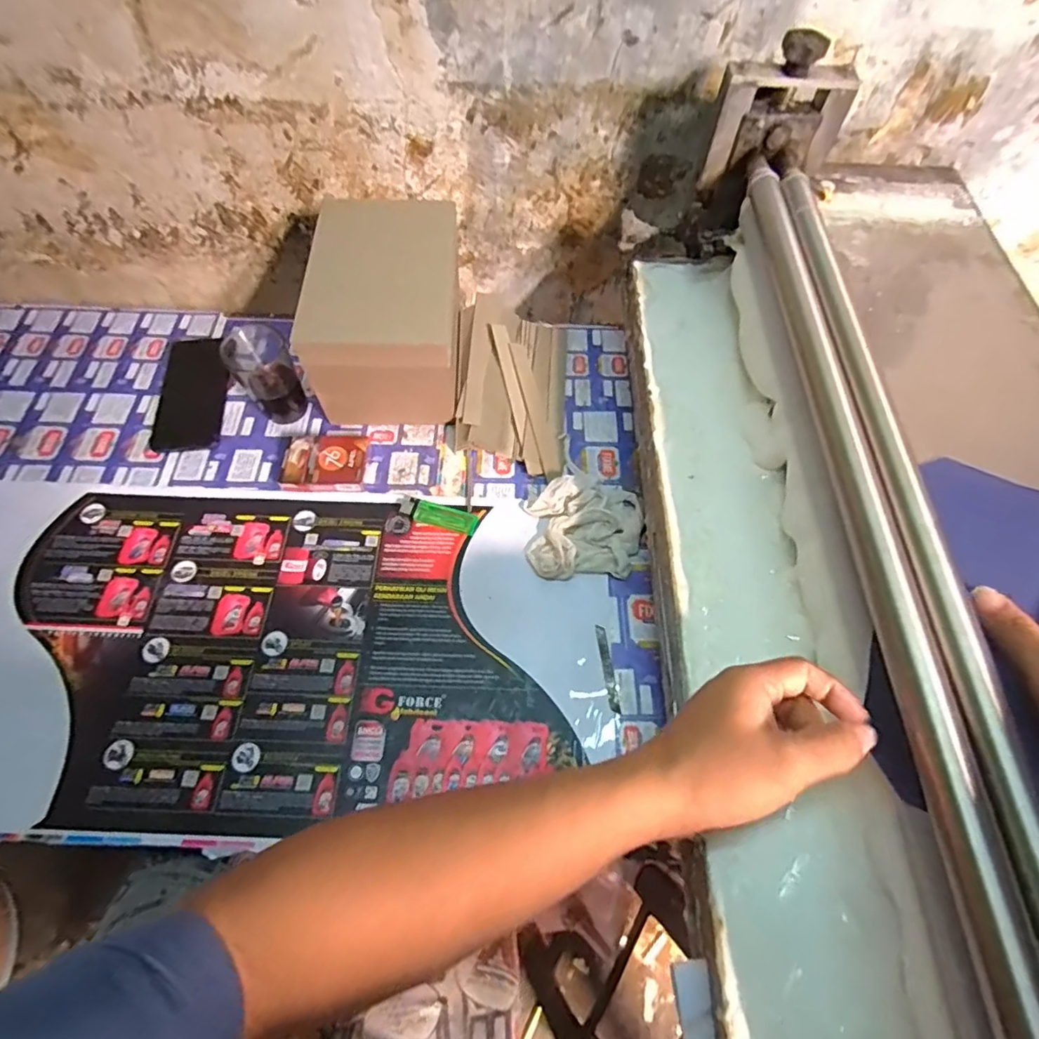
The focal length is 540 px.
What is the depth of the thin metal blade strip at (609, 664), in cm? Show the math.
Edge pixels: (599, 625), (616, 715)
Actual span ≈ 8.4 cm
Span in the image = √((616 - 599)² + (715 - 625)²) = 92 px
Distance from the camera = focal length × actual span / span in the image = 540 × 8.4 / 92 = 49.3 cm
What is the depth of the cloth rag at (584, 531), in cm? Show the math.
Edge pixels: (525, 512), (642, 512)
Actual span ≈ 12.1 cm
Span in the image = 642 - 525 = 117 px
Distance from the camera = focal length × actual span / span in the image = 540 × 12.1 / 117 = 55.8 cm
